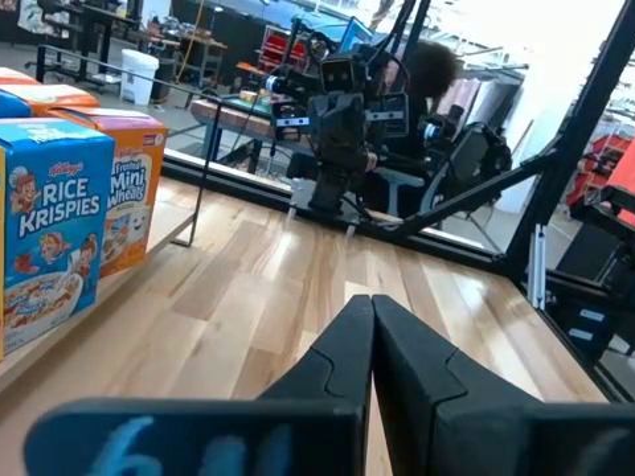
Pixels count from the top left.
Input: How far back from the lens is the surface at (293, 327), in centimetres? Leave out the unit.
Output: 43.7
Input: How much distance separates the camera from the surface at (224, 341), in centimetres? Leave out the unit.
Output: 38.5
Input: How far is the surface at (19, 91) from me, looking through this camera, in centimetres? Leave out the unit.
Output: 30.1
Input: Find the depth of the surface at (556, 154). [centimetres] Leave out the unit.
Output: 69.7
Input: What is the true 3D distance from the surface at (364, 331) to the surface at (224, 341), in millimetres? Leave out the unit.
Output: 326
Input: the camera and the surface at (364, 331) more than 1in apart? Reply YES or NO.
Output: YES
